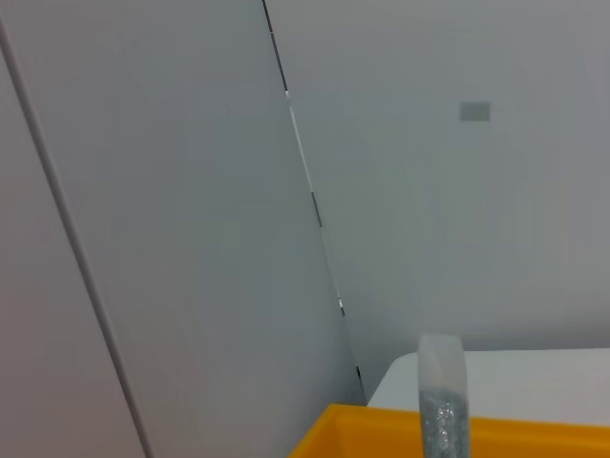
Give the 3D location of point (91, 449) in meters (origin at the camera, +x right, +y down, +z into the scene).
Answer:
(-0.119, 0.123, 0.342)

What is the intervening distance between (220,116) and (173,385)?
0.793ft

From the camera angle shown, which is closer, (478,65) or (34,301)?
(34,301)

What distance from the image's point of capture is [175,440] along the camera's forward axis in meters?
0.413

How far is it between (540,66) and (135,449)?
0.504 m

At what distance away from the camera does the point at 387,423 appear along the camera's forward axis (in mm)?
392

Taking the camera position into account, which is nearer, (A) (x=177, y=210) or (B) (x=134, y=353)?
(B) (x=134, y=353)

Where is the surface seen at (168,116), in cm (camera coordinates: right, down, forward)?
(-10.3, -8.5, 46.4)

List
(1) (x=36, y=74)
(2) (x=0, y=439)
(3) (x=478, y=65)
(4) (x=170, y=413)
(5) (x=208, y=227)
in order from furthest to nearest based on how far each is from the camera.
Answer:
1. (3) (x=478, y=65)
2. (5) (x=208, y=227)
3. (4) (x=170, y=413)
4. (1) (x=36, y=74)
5. (2) (x=0, y=439)

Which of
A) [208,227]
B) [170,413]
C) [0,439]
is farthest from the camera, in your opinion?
[208,227]

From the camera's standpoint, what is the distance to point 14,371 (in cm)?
30.3

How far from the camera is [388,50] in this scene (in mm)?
654

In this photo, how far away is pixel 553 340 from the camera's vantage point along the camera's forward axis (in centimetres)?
68.8

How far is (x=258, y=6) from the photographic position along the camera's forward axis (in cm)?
66.7

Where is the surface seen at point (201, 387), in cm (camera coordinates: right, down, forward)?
(-7.6, 11.6, 44.9)

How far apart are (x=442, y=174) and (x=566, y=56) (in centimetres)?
16.4

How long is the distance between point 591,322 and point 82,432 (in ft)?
1.779

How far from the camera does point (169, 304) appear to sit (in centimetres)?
42.9

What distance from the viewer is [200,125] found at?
50.8 centimetres

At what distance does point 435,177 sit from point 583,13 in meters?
0.208

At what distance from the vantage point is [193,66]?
1.679 feet

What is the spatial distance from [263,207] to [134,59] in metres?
0.208

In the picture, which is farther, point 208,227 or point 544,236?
point 544,236
